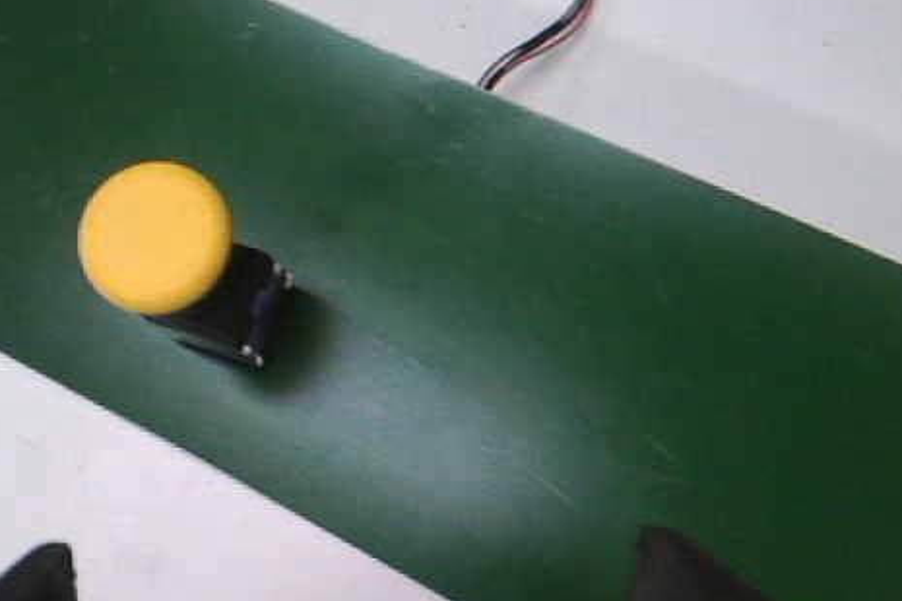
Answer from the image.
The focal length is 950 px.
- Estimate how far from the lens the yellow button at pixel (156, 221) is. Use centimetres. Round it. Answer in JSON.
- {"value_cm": 22}
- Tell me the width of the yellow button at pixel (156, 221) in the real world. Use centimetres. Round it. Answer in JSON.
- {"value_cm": 4}
